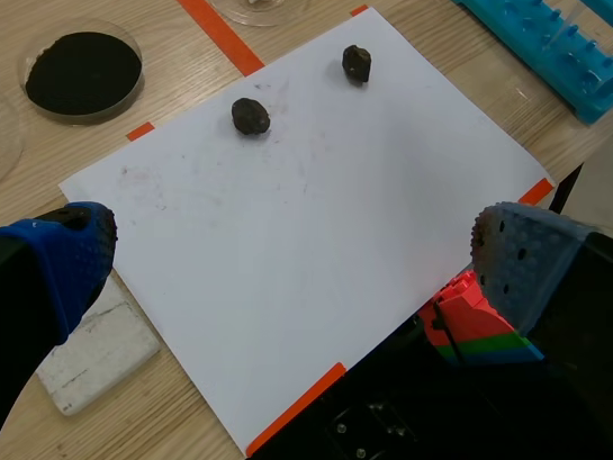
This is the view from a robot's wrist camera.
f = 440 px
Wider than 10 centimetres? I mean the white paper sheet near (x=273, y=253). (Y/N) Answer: Y
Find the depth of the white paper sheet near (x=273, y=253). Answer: around 29.0 centimetres
